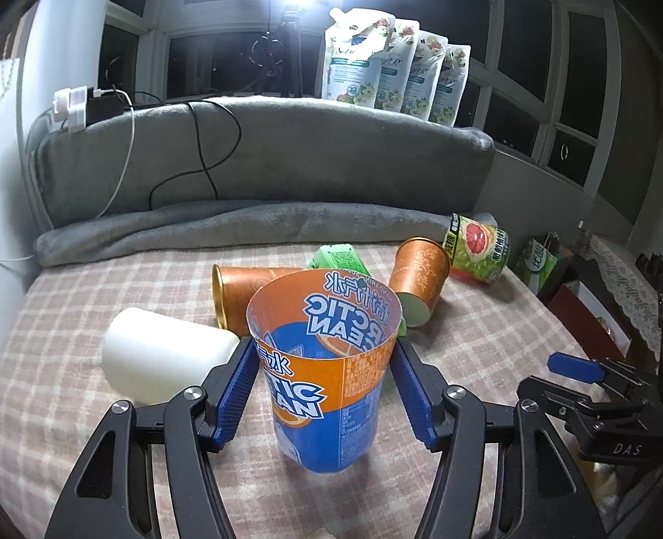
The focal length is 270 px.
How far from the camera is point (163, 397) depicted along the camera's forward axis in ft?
0.43

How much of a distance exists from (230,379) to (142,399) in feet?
0.40

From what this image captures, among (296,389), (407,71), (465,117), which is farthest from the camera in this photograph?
(465,117)

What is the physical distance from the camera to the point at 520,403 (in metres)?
0.07

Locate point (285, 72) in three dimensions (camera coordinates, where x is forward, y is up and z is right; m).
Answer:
(0.338, 0.320, -0.071)

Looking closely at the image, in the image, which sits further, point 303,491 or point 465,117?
point 465,117

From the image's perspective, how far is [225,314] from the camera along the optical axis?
191 millimetres

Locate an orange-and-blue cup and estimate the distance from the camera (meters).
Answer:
(325,374), 0.089 meters

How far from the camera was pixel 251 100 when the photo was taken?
0.29 meters

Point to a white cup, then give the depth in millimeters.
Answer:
(162, 365), 131 millimeters

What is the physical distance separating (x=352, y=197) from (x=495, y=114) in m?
1.41

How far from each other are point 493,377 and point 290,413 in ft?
0.75

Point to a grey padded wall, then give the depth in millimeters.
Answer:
(266, 158), 334 millimeters

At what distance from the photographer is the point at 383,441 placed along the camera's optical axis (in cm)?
17.0

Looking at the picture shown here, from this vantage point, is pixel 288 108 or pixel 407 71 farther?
pixel 407 71

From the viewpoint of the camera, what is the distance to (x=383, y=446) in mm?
167

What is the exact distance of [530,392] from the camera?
115 millimetres

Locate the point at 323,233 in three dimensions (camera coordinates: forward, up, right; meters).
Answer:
(0.378, 0.051, -0.011)

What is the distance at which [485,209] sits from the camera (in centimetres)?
49.8

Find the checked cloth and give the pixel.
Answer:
[93,288]

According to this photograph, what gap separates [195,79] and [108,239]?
911mm
